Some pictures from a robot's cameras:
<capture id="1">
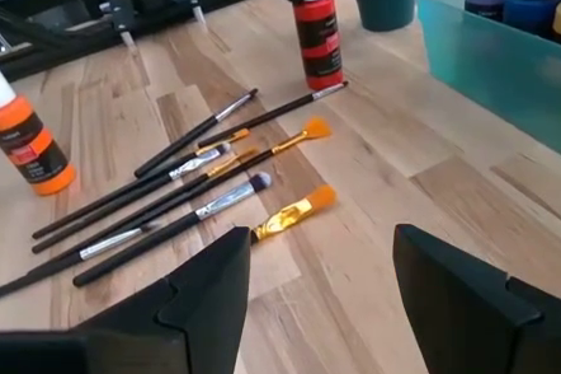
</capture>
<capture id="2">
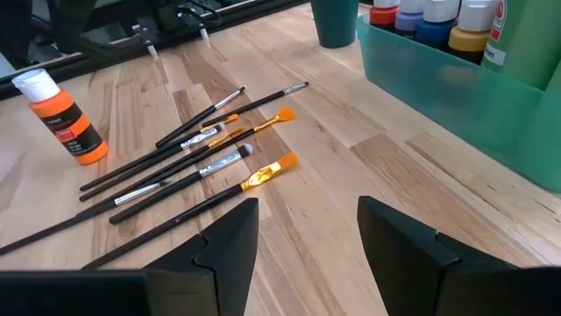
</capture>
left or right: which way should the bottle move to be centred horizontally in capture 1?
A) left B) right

B)

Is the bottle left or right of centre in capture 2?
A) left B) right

A)

